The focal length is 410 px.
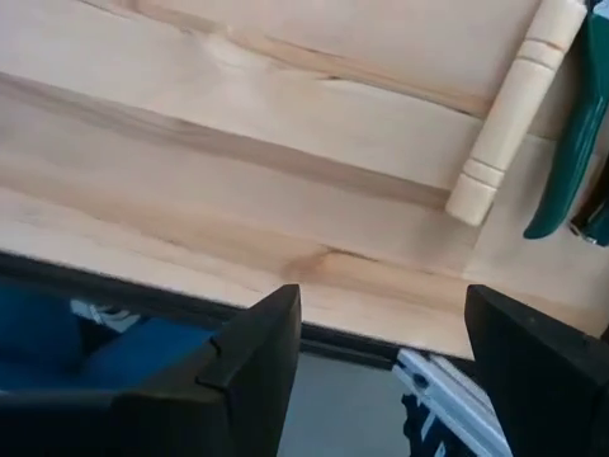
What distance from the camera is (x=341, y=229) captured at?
20.7 cm

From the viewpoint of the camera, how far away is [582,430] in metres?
0.058

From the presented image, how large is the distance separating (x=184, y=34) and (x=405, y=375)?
207 mm

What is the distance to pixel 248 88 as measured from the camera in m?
0.183

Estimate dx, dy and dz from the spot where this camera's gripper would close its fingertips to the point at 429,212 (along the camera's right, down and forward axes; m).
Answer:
(0.038, -0.026, 0.089)

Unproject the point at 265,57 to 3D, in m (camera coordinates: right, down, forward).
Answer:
(-0.016, -0.072, 0.176)

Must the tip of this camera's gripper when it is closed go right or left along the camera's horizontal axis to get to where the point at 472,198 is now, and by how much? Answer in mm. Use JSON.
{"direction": "right", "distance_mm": 48}

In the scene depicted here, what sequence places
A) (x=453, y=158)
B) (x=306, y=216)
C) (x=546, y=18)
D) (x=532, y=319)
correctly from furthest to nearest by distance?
1. (x=306, y=216)
2. (x=453, y=158)
3. (x=546, y=18)
4. (x=532, y=319)

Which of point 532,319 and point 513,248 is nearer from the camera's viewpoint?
point 532,319

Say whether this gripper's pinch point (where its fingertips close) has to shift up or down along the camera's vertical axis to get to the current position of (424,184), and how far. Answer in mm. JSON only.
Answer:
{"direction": "up", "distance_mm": 39}

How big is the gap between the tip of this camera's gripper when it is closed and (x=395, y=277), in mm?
112

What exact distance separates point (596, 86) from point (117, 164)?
21.7 cm

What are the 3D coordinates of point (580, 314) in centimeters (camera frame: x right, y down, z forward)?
(15.3, 4.8, 21.0)

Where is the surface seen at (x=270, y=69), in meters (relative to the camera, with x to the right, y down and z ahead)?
(-0.014, -0.068, 0.177)

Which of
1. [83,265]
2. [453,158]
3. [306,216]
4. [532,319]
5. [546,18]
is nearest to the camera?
[532,319]

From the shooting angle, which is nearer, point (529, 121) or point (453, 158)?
point (529, 121)

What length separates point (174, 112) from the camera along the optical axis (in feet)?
0.633

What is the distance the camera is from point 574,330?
0.072m

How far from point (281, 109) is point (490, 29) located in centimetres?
9.3

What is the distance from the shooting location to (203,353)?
70mm

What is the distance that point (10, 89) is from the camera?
200 millimetres

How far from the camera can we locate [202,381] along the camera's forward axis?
61 mm

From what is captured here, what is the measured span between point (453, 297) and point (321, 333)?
0.253 feet

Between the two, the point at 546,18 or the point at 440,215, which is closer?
the point at 546,18

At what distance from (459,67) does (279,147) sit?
86 millimetres

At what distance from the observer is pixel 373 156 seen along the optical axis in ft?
0.615

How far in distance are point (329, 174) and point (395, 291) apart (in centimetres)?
7.5
